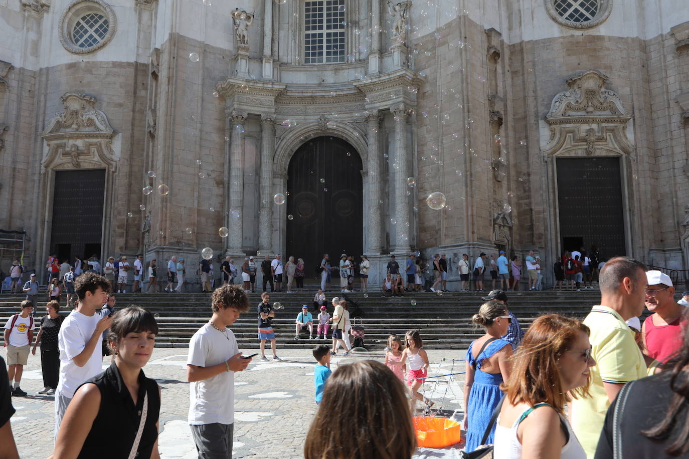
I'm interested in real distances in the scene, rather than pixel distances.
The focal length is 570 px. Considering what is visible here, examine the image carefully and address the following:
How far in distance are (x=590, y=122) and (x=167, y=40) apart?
18.4 metres

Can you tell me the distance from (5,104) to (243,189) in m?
12.7

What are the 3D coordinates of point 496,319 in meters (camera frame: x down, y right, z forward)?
(0.75, 1.27, 4.72)

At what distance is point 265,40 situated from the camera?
25422 millimetres

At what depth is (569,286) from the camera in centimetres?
2247

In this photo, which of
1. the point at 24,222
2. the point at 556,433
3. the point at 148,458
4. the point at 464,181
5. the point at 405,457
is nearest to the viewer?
the point at 405,457

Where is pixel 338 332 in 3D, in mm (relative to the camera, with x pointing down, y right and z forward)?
(2476, -138, 13555)

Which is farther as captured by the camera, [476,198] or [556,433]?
[476,198]

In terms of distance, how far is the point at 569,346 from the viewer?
95.7 inches

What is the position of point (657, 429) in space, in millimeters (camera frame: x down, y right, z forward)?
(498, 779, 1410)

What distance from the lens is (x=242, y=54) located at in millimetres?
24734

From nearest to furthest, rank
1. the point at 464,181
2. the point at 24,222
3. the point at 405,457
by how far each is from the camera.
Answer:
the point at 405,457
the point at 464,181
the point at 24,222

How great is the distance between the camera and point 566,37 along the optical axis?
2489 cm

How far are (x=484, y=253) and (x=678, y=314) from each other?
681 inches

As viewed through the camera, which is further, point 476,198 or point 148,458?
point 476,198

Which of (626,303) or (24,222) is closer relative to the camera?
(626,303)

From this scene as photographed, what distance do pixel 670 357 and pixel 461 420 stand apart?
6194 millimetres

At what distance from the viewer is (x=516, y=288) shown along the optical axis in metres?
21.9

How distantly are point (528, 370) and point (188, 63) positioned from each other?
80.1 feet

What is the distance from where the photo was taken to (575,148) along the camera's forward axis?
80.1 feet

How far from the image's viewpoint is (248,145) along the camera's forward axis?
25.0 metres

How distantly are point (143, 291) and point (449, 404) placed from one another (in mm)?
17928

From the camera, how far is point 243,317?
17266mm
